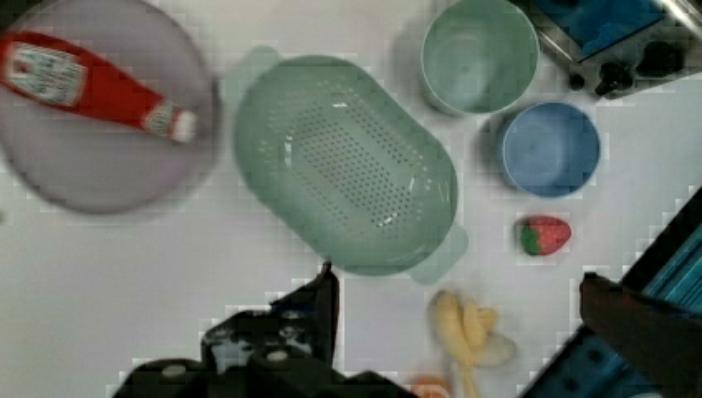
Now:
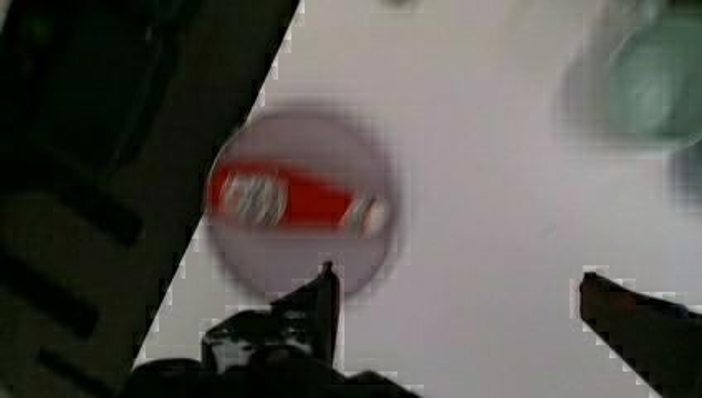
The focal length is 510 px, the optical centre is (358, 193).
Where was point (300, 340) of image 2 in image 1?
on the gripper
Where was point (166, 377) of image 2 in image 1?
on the gripper
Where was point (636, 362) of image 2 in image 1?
on the gripper
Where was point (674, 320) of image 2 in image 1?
on the gripper
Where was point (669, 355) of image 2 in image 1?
on the gripper
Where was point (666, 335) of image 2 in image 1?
on the gripper
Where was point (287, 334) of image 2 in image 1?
on the gripper
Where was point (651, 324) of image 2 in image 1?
on the gripper
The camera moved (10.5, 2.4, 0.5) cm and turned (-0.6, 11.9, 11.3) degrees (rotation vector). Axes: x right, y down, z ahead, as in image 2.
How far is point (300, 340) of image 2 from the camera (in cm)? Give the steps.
Match in image 1: it moves with the camera, so can't triangulate
Estimated depth ≈ 10.9 cm
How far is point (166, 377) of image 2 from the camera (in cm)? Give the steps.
Match in image 1: it moves with the camera, so can't triangulate
Estimated depth ≈ 9.4 cm
